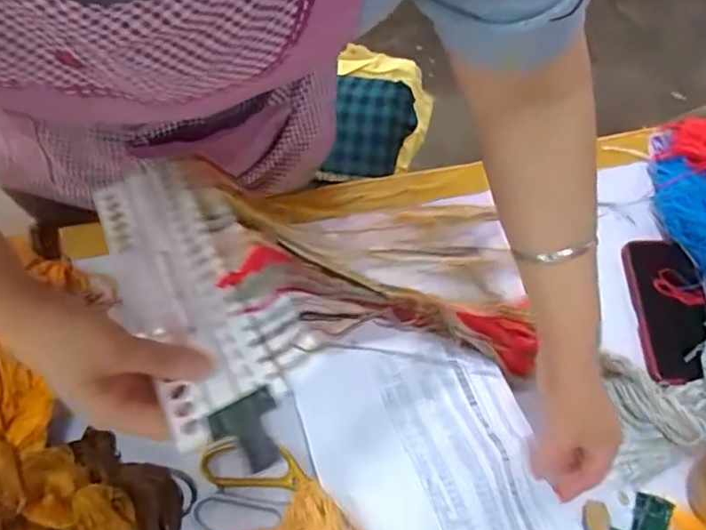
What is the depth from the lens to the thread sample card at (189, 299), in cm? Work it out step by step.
Edges: (143, 163), (275, 463)
True span across the view ~ 24.1 cm
Span in the image = sqrt((275 - 143)**2 + (463 - 163)**2) = 328 px
Focal length ~ 600 px
Distance = focal length * true span / span in the image = 600 * 24.1 / 328 = 44.1 cm
